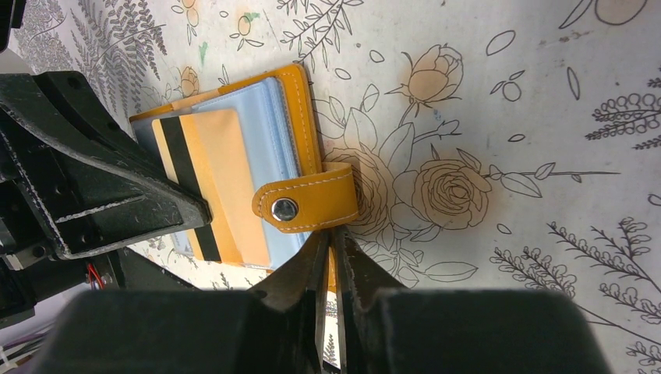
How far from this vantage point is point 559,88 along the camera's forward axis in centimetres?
8.9

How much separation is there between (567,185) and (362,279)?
0.064 m

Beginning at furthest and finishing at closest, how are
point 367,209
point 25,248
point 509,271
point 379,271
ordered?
point 25,248, point 367,209, point 509,271, point 379,271

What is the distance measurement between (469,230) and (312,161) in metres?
0.066

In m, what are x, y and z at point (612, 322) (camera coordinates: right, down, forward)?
(0.082, 0.039, 0.098)

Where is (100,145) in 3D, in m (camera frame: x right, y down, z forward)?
(-0.126, -0.025, 0.180)

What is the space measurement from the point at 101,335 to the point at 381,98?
10.8 cm

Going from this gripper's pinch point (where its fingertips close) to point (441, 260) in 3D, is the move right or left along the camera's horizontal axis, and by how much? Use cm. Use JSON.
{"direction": "right", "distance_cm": 4.1}

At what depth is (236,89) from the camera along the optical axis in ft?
0.499

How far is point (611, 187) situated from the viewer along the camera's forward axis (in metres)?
0.088

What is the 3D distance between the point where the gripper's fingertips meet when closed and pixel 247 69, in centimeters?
8.5

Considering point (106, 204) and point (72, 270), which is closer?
point (106, 204)

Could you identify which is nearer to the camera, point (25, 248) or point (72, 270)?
point (25, 248)

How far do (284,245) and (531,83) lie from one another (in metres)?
0.122

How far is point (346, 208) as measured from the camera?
0.131 m

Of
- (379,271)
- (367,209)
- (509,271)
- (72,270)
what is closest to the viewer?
(379,271)

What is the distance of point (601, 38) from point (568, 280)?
0.222ft

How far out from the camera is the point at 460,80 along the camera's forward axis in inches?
4.05

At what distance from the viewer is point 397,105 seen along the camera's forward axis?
0.387ft

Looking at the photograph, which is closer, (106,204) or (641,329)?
(641,329)

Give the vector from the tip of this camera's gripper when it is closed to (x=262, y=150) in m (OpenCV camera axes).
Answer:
(-0.031, -0.036, 0.003)

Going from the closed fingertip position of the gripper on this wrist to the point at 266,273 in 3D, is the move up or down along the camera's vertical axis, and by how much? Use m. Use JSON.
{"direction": "down", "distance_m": 0.031}

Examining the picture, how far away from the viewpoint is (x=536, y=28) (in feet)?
0.287

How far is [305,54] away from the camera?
13.4 cm

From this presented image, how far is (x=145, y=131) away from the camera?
19.3cm

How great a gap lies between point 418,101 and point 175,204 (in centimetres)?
14.0

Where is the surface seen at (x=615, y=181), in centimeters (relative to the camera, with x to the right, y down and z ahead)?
(7.4, -0.2, 8.8)
